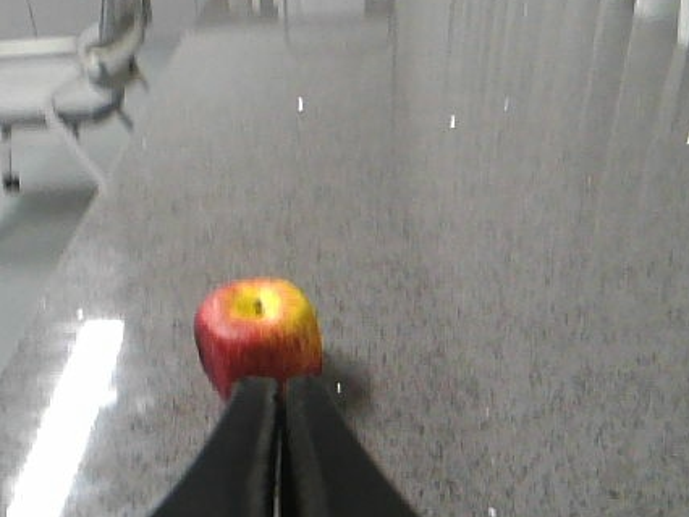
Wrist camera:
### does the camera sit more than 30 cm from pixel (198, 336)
Yes.

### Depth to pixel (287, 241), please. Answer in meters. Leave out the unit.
0.639

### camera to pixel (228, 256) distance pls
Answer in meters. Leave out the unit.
0.621

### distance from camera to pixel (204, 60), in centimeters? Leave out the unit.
108.9

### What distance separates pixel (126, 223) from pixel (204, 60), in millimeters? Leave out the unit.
483

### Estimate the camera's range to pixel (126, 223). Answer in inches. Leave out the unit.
26.5

